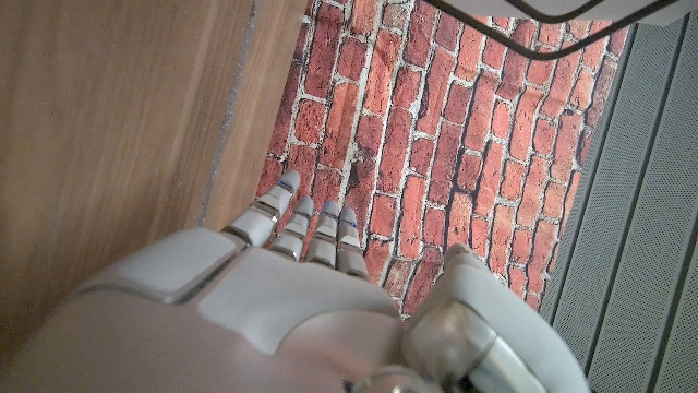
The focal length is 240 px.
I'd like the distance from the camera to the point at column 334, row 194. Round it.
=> 21 in
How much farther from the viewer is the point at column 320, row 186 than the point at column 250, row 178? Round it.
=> 4 in
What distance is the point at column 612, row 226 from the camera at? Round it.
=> 45 in
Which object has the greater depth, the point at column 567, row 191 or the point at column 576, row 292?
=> the point at column 576, row 292
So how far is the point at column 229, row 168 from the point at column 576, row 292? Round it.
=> 63 in
